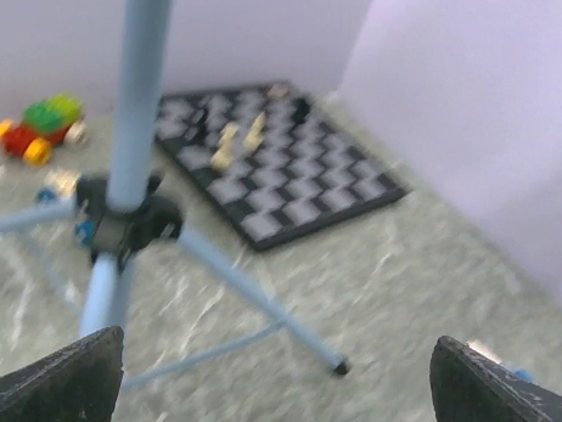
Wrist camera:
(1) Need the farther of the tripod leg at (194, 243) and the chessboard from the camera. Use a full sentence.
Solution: Of the tripod leg at (194, 243) and the chessboard, the more remote from the camera is the chessboard.
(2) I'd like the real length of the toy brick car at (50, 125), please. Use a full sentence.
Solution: The true length of the toy brick car at (50, 125), not its pixel size, is 10.5 centimetres.
